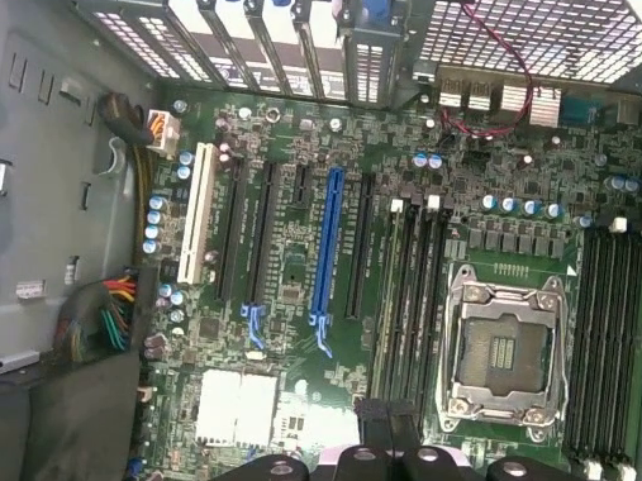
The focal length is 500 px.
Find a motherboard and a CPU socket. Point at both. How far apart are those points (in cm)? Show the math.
Motherboard: pixel (346, 255), depth ≈ 31.2 cm
CPU socket: pixel (502, 375), depth ≈ 30.6 cm
Gap in the image plane ≈ 12.1 cm
Depth gap = 31.2 − 30.6 = 0.6 cm
Distance = √(gap in the image plane² + depth gap²) = √(12.1² + 0.6²) = 12.1 cm
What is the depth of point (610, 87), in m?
0.285
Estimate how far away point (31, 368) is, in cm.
21.6
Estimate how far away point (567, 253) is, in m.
0.313
